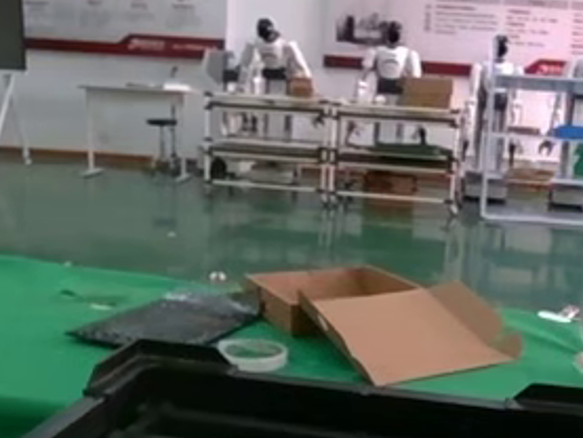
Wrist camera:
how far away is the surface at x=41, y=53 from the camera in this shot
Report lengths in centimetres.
805.5 cm

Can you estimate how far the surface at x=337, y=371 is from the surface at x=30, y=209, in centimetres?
527.7 cm

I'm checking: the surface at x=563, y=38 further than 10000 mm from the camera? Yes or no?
No

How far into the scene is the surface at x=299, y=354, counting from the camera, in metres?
1.126 m

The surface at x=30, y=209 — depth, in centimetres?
600.2 cm

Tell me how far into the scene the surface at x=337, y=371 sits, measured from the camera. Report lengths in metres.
1.063 m

